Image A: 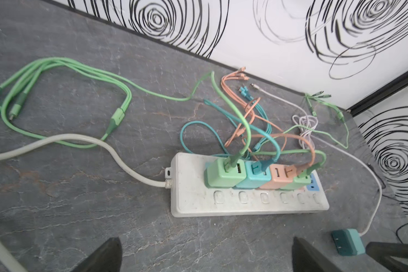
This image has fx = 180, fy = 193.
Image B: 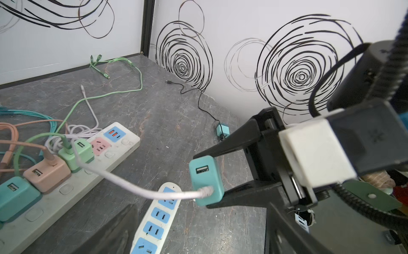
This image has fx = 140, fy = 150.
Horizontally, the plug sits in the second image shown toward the left.
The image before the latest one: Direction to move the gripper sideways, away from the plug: left.
